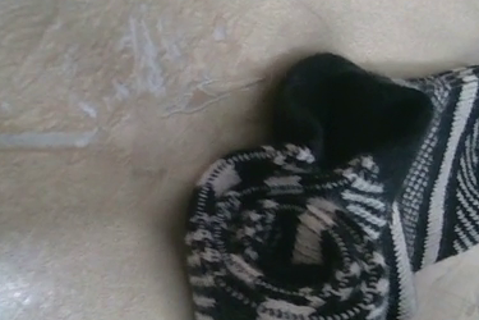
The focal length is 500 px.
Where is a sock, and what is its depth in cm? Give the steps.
Position in the image: (289, 260)
Edges: (189, 275), (385, 315)
Apparent size = √((385 − 189)² + (315 − 275)²) = 200 px
Actual size ≈ 4.2 cm
Depth = focal length × actual size / apparent size = 500 × 4.2 / 200 = 10.5 cm
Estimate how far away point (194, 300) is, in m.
0.118
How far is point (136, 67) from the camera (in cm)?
9.5
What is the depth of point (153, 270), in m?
0.116
